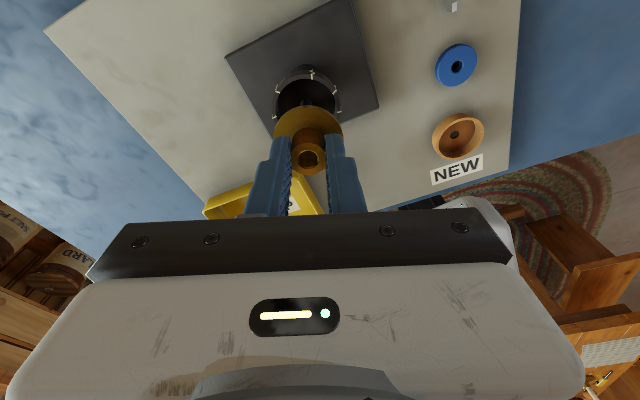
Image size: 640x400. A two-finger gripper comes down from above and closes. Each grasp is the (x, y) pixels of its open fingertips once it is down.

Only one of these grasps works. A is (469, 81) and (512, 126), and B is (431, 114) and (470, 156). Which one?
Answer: B

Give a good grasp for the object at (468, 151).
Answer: [[429, 156], [483, 110]]

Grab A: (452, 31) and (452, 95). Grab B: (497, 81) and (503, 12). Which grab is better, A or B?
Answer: A

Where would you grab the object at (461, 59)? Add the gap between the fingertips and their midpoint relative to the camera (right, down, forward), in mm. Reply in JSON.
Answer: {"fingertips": [[434, 93], [475, 32]], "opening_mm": 63, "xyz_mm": [142, -143, 270]}

